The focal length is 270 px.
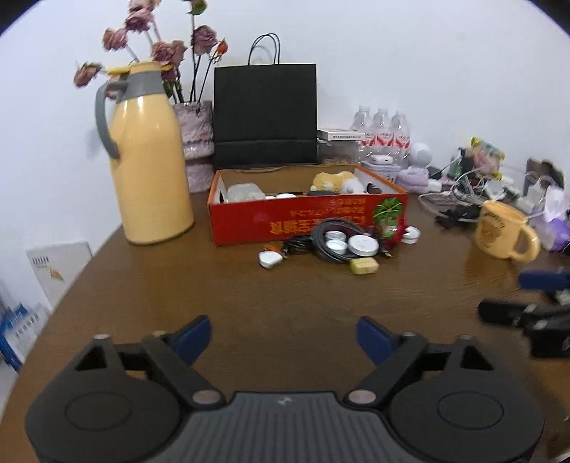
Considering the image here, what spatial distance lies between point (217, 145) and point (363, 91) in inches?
17.79

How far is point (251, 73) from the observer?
1.691 feet

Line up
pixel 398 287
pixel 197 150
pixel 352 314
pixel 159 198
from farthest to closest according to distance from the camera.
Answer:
pixel 197 150, pixel 159 198, pixel 398 287, pixel 352 314

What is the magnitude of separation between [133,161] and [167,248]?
15.3 cm

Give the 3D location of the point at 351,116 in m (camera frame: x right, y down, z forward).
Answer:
(0.193, -0.412, 0.686)

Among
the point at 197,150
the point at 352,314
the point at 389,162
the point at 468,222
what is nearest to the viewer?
the point at 352,314

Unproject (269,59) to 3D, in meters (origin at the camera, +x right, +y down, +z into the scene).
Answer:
(-0.046, -0.543, 0.577)

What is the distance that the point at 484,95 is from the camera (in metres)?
0.635

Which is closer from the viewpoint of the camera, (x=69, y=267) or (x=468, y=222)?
(x=468, y=222)

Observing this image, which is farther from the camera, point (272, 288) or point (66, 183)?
point (66, 183)

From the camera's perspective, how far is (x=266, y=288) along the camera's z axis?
12.29 inches

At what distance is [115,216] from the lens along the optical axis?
0.754m

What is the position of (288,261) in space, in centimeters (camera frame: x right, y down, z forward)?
(0.3, 0.6, 36.1)

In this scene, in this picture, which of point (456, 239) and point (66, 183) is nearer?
point (456, 239)

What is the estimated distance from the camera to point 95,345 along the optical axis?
7.4 centimetres

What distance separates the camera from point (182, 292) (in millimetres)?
306

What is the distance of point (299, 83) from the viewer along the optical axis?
0.534m

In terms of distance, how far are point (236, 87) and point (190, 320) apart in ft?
1.771

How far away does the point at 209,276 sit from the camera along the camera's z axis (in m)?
0.333

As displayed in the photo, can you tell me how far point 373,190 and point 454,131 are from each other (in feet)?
1.780

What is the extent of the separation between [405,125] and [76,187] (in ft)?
3.627

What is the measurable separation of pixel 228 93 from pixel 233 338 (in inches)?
21.85

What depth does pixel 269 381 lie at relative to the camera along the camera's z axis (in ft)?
0.672
